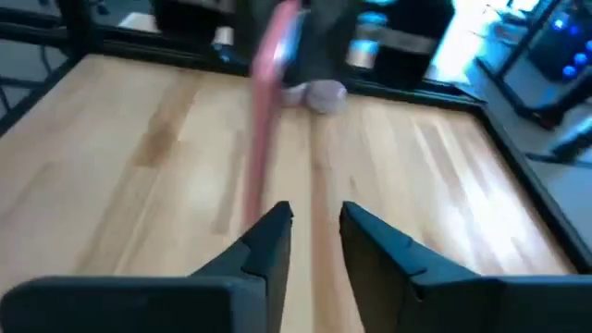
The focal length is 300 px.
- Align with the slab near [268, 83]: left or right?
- left
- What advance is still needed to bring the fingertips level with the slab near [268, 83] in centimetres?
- 3.0 cm
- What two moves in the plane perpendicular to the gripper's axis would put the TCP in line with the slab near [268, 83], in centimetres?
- 2.1 cm to the left, 4.5 cm up
